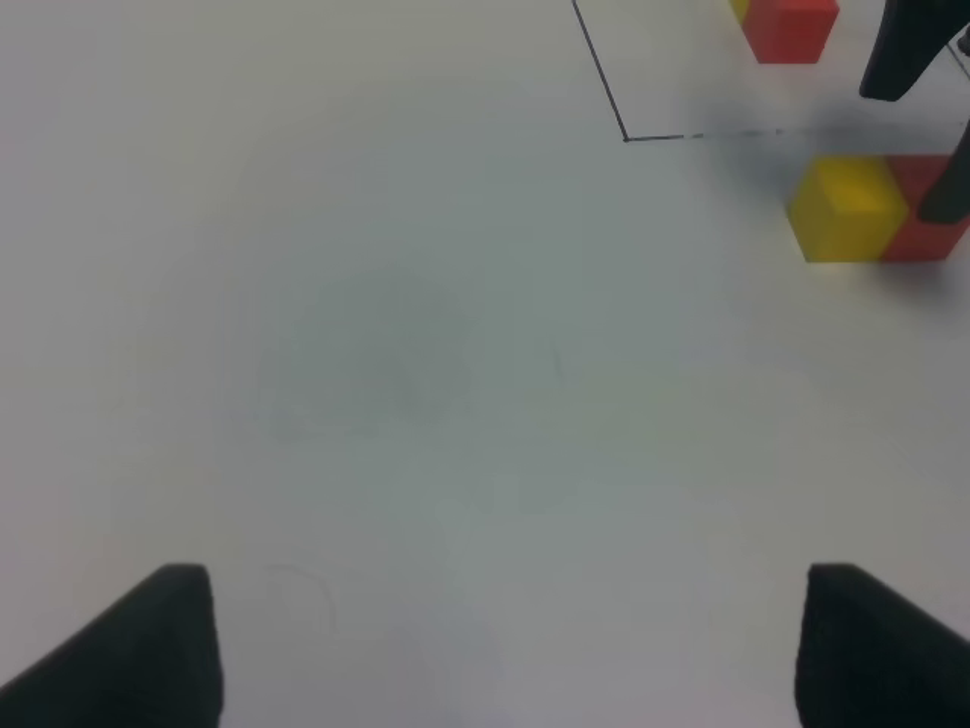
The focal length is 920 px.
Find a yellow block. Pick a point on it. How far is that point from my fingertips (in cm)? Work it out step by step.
Where the fingertips would meet: pixel (518, 593), depth ≈ 12.4 cm
Yellow block: pixel (846, 211), depth ≈ 45.9 cm
Ahead = object depth − fingertip depth = 45.9 − 12.4 = 33.5 cm
Right of the fingertips ≈ 17.1 cm
Down from the fingertips ≈ -10.8 cm
Total distance = √(ahead² + right² + down²) = √(33.5² + 17.1² + (-10.8)²) = 39.1 cm
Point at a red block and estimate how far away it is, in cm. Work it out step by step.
Position in the image: (785, 31)
Edge pixels: (744, 31), (829, 31)
Apparent size = 829 − 744 = 85 px
True size ≈ 5.4 cm
Depth = focal length × true size ÷ apparent size = 920 × 5.4 ÷ 85 = 58.4 cm
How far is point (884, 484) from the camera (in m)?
0.406
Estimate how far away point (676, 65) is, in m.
0.586
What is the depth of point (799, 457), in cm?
41.2
